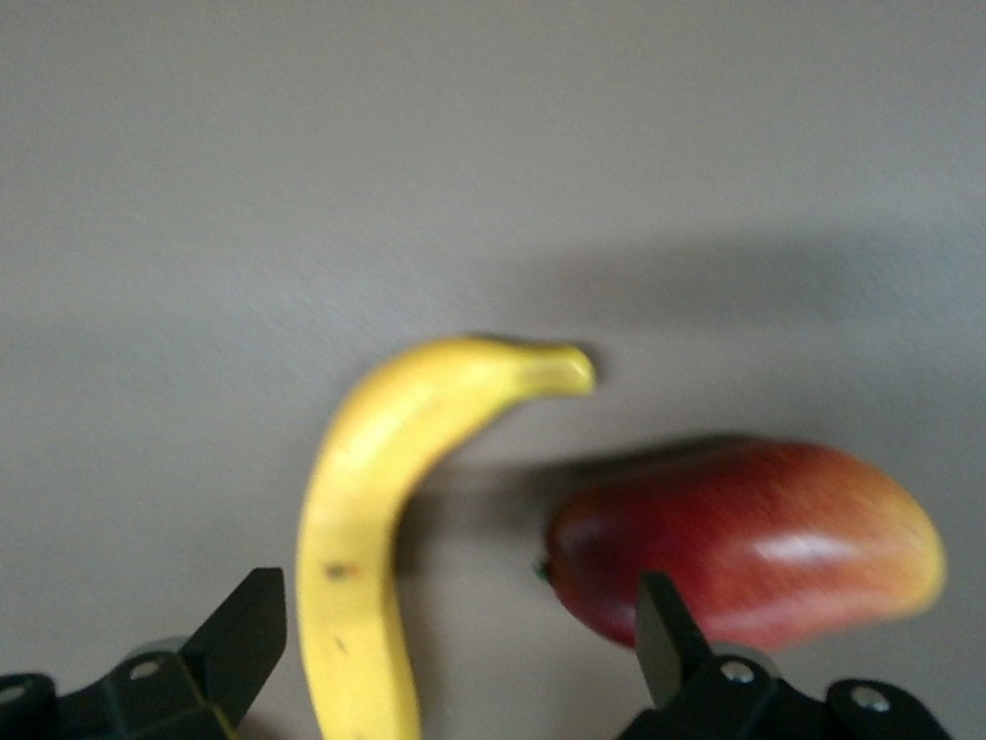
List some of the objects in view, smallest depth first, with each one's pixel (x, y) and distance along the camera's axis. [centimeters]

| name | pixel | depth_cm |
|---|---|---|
| red mango | [769, 544] | 16.8 |
| yellow banana | [419, 404] | 20.0 |

